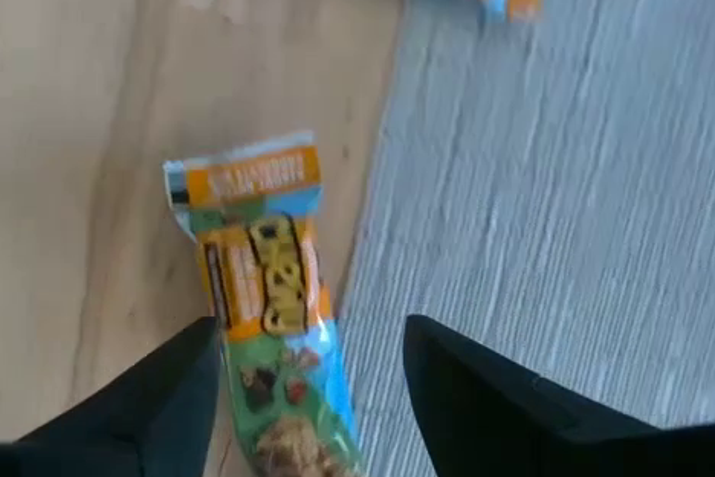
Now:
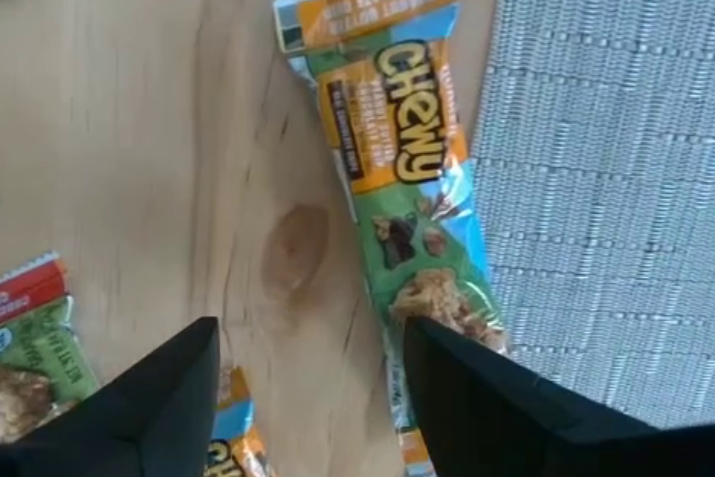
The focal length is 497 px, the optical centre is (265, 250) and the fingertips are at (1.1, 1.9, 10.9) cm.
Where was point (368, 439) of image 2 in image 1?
out of view
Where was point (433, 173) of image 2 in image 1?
[296, 328]
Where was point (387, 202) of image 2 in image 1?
[253, 351]
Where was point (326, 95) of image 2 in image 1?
[202, 253]
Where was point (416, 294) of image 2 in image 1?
[276, 438]
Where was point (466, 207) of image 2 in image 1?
[328, 359]
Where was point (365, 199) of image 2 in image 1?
[234, 347]
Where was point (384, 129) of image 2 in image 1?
[252, 287]
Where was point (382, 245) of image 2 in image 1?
[247, 391]
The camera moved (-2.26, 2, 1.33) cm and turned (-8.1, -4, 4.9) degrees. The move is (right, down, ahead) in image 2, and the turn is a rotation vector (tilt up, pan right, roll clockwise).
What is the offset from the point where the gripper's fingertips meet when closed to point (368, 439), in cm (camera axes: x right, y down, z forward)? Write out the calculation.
Same point in image 1: out of view, so can't triangulate
Depth ≈ 15.9 cm
Right of the camera = (x − centre x) × depth / focal length = (368 − 265) × 15.9 / 497 = 3.3 cm
Down from the camera = (y − centre y) × depth / focal length = (439 − 250) × 15.9 / 497 = 6.0 cm
From the fingertips = (right, down, depth) − fingertips = (3.3, 6.0, 15.9) − (1.1, 1.9, 10.9) = (2.2, 4.1, 5.0) cm
If I closed now, would that point be between the fingertips? no
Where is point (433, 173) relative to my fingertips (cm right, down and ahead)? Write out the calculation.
Same point in image 1: (296, 328)
Lens distortion: small
Corrected for the turn = (296, 328) rotated by (8.1, 4, -4.9) degrees = (334, 253)
Parallax in x = 334 − 433 = -99 px
Pixels from centre = 334 − 265 = 69 px
Depth = (focal length × move right − pixels from centre × move ahead) / parallax = (497 × (-2.26) − 69 × 1.33) / (-99) = (-1123.22 − 91.77) / (-99) = -1214.99 / (-99) = 12.3 cm
Right of the camera = (x − centre x) × depth / focal length = (433 − 265) × 12.3 / 497 = 4.2 cm
Down from the camera = (y − centre y) × depth / focal length = (173 − 250) × 12.3 / 497 = -1.9 cm
From the fingertips = (right, down, depth) − fingertips = (4.2, -1.9, 12.3) − (1.1, 1.9, 10.9) = (3.1, -3.8, 1.4) cm
If I closed now, would that point be between the fingertips? no
